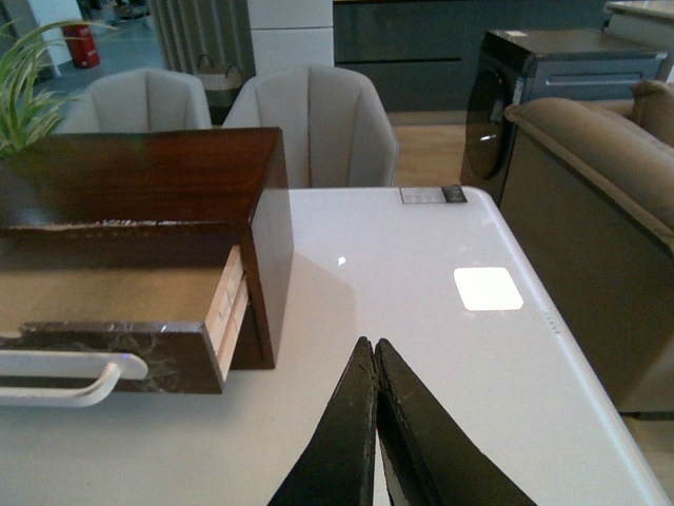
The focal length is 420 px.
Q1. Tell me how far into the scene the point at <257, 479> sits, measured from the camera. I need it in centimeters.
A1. 41.2 centimetres

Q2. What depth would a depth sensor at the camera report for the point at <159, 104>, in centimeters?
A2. 120.4 centimetres

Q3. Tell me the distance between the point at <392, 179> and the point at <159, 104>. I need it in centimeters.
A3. 70.5 centimetres

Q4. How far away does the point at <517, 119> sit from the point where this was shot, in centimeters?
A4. 164.2 centimetres

